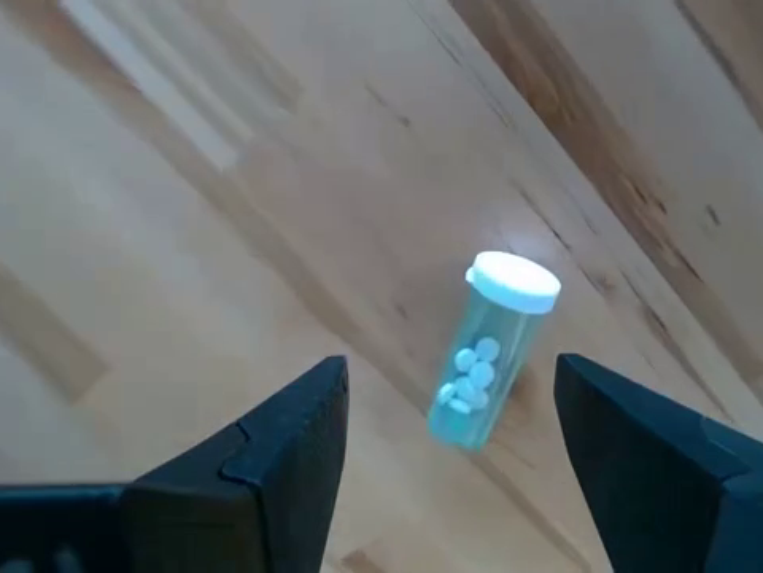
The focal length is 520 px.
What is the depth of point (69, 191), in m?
0.180
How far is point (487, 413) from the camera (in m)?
0.180
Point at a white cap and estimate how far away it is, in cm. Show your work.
Location: (507, 277)
Edges: (472, 265), (555, 298)
Size in pixels = sqrt((555 - 472)^2 + (298 - 265)^2) = 89 px
Physical size: about 2.6 cm
Distance = focal length * physical size / size in pixels = 520 * 2.6 / 89 = 15.2 cm
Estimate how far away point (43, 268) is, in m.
0.193
